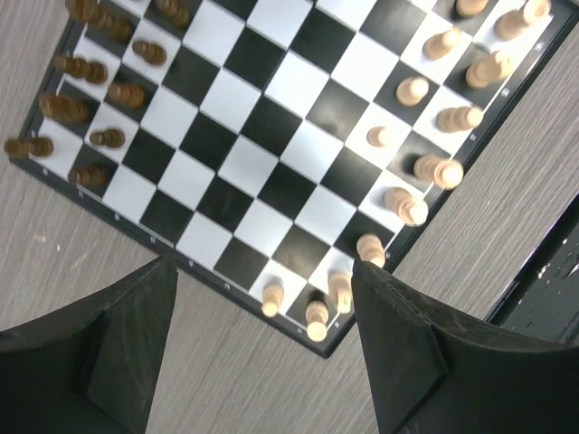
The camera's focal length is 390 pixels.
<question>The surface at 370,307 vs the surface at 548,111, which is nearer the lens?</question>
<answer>The surface at 370,307.</answer>
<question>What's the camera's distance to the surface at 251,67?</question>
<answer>Approximately 10 inches.</answer>
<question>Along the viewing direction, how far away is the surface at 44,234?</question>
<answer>Approximately 12 inches.</answer>
